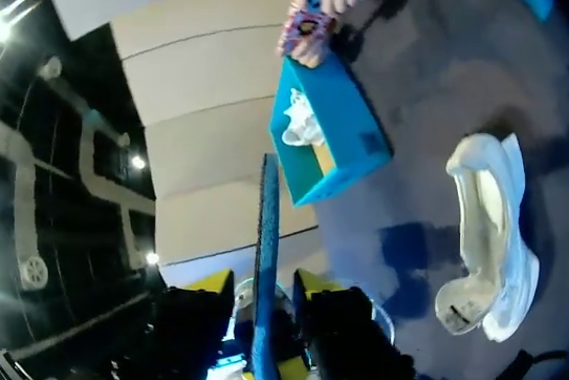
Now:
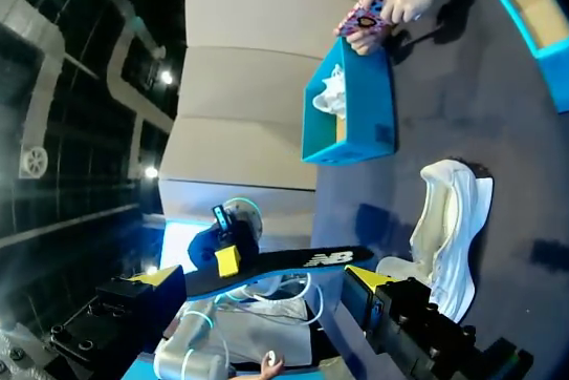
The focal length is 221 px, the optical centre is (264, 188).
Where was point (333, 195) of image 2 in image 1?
[340, 227]
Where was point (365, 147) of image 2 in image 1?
[358, 165]
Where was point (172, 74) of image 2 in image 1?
[142, 157]
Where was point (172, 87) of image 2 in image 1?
[146, 170]
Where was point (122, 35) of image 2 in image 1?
[83, 131]
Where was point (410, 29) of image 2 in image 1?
[351, 21]
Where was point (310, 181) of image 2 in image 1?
[309, 218]
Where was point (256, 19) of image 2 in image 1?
[201, 78]
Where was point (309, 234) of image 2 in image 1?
[327, 269]
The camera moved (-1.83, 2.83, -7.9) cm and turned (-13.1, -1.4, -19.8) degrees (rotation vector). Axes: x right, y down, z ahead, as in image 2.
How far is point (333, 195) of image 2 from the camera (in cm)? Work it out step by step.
In image 1: (340, 227)
Lens distortion: small
Corrected for the turn = (340, 227) rotated by (13.1, 1.4, 19.8) degrees = (335, 201)
Shift in y = 201 - 195 = 6 px, too small to triangulate
Estimated depth ≈ 82.3 cm
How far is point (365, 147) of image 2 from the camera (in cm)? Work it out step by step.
In image 1: (358, 165)
Lens distortion: too large to triangulate
Estimated depth ≈ 45.7 cm
